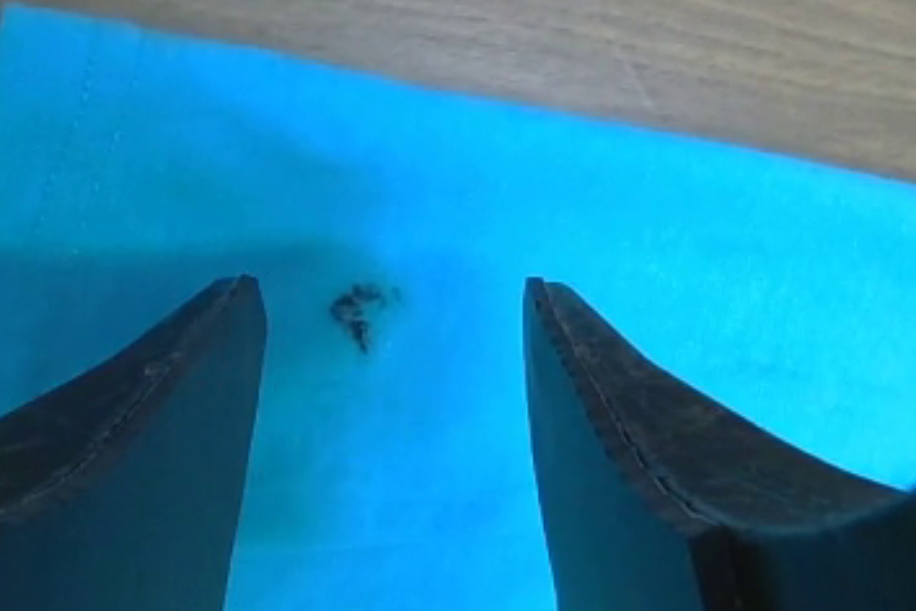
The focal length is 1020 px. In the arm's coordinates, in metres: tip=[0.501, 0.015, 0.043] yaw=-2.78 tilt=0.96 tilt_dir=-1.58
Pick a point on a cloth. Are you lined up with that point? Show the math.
Cloth: pixel (904, 330)
Spot straight below the gripper: (343, 285)
Gap right in the image ≈ 0.138 m
Gap up in the image ≈ -0.019 m
Image right, in the arm's axes = (cos(yaw), sin(yaw)) = (cos(-2.78), sin(-2.78)) = (-0.935, -0.354)
Image up, in the arm's axes = (-sin(yaw), cos(yaw)) = (0.354, -0.935)
Move = gap right × image right + gap up × image up = 0.138 × (-0.935, -0.354) + (-0.019) × (0.354, -0.935) = (-0.136, -0.031) m
Target = tip + move = (0.501, 0.015) + (-0.136, -0.031) = (0.365, -0.016) m
Length of the move = √((-0.136)² + (-0.031)²) = 0.139 m
Lined up (within 0.02 m)? 0.139 ≥ 0.02, so no
